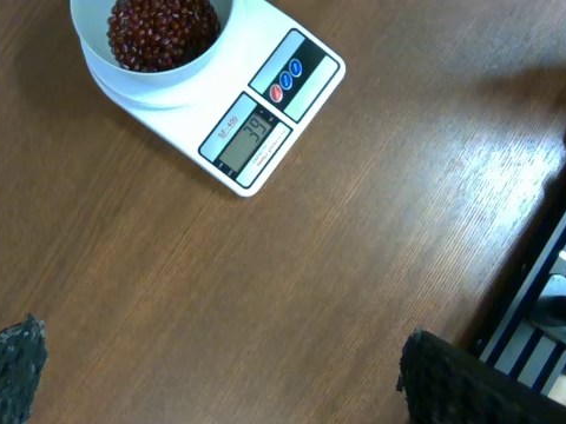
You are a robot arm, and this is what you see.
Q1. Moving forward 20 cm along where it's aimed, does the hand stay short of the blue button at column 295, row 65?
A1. Yes.

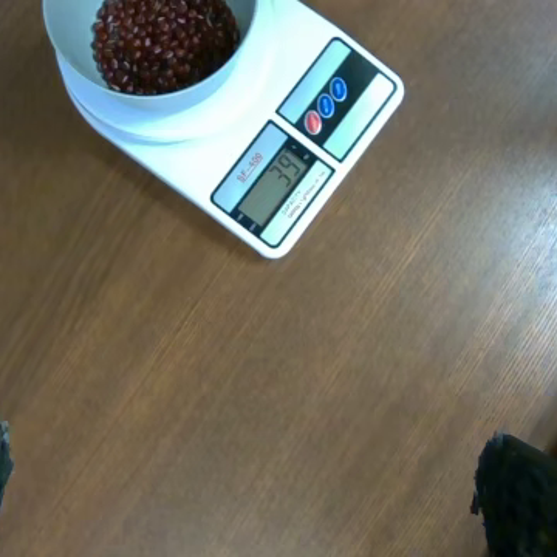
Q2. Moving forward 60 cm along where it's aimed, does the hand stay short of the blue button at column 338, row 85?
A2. No.

